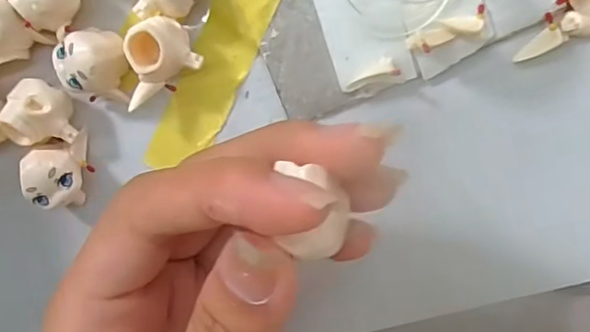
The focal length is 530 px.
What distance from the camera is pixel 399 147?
0.177 meters

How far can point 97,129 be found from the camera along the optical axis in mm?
173

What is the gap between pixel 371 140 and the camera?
0.344 ft

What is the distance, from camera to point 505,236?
0.590 ft

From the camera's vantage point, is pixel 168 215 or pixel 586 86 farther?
pixel 586 86

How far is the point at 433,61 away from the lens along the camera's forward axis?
17.0cm

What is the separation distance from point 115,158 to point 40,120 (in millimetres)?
28

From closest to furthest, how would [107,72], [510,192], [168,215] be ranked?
[168,215] < [107,72] < [510,192]

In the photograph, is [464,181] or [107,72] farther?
[464,181]

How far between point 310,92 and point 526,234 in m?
0.082

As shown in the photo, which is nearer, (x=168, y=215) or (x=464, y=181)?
(x=168, y=215)

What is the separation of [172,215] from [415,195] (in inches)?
3.87

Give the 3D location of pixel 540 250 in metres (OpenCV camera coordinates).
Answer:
(0.077, 0.027, 0.179)

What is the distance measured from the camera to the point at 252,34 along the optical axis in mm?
168

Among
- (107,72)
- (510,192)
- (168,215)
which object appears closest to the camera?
(168,215)

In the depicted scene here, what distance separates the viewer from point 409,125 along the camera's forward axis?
0.580 ft

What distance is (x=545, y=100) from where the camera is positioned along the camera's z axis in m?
0.176

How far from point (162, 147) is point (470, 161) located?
0.332ft

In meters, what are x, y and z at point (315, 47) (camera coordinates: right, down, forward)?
(0.006, -0.038, 0.169)

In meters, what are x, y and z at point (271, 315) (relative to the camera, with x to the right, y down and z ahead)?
(-0.005, 0.031, 0.109)

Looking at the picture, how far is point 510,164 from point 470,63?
0.034 metres

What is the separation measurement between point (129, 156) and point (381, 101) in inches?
3.38

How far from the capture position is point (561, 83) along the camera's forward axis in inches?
6.90
